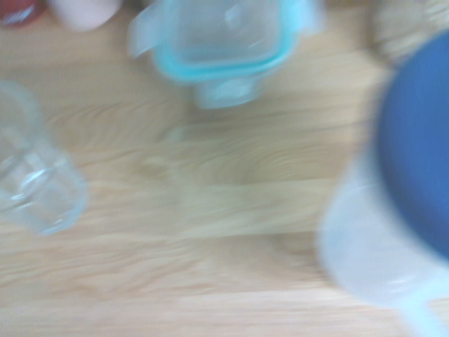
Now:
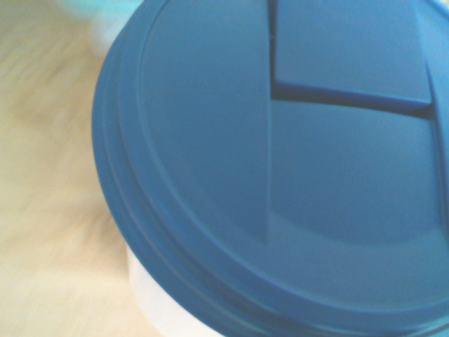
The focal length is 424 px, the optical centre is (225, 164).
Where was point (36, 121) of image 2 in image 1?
[162, 159]
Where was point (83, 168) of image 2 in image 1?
[208, 193]
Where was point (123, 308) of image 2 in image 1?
[267, 314]
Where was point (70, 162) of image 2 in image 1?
[197, 190]
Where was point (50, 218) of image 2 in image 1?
[188, 241]
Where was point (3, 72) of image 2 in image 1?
[128, 122]
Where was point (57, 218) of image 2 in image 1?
[195, 240]
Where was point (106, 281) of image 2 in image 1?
[248, 291]
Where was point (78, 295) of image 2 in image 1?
[226, 306]
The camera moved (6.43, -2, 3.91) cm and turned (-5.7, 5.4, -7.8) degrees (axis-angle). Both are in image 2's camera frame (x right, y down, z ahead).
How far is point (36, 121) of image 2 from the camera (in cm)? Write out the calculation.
In image 1: (162, 159)
Lens distortion: small
Without the rotation = (162, 159) rotated by (5.7, -5.4, 7.8) degrees = (124, 105)
Disparity in x = 124 - 36 = 88 px
Pixels from centre = 124 - 225 = -101 px
Depth = (focal length * move right - pixels from centre * move ahead) / disparity = (424 * 6.43 - (-101) * 3.91) / 88 = (2726.32 - (-394.91)) / 88 = 3121.23 / 88 = 35.5 cm
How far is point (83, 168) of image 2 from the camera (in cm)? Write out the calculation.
In image 1: (208, 193)
Lens distortion: small
Without the rotation = (208, 193) rotated by (5.7, -5.4, 7.8) degrees = (167, 146)
Disparity in x = 167 - 83 = 84 px
Pixels from centre = 167 - 225 = -58 px
Depth = (focal length * move right - pixels from centre * move ahead) / disparity = (424 * 6.43 - (-58) * 3.91) / 84 = (2726.32 - (-226.78)) / 84 = 2953.1 / 84 = 35.2 cm
